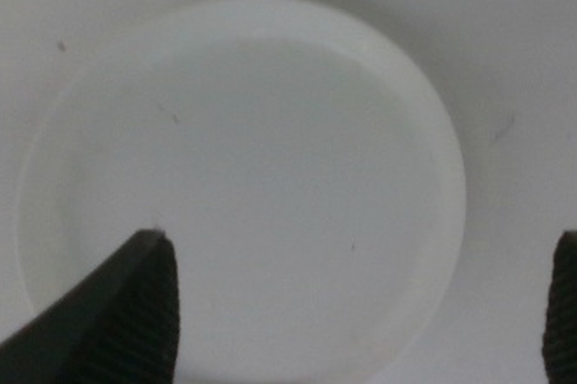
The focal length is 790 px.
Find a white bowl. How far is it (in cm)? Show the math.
Pixel: (243, 187)
Edges: (18, 191), (464, 191)
Apparent span = 464 - 18 = 446 px
Actual span ~ 18.7 cm
Depth = focal length * actual span / apparent span = 790 * 18.7 / 446 = 33.1 cm
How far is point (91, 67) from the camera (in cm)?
35.3
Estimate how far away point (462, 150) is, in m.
0.340
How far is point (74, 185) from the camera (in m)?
0.342
